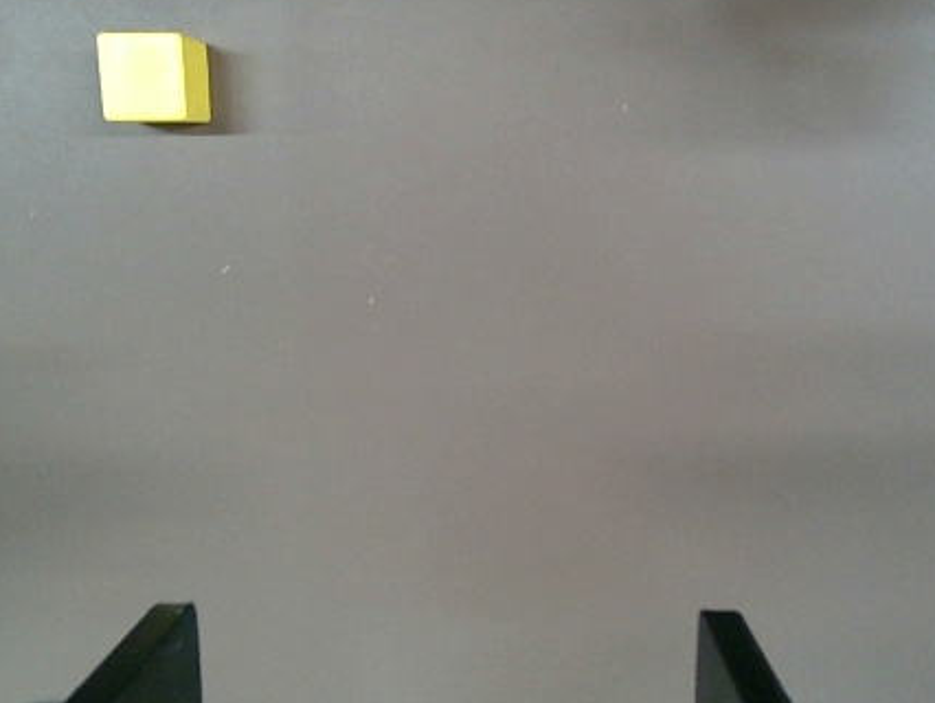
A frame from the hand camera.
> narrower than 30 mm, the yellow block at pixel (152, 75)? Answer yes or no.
No.
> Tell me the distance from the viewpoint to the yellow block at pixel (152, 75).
Approximately 19.2 in.
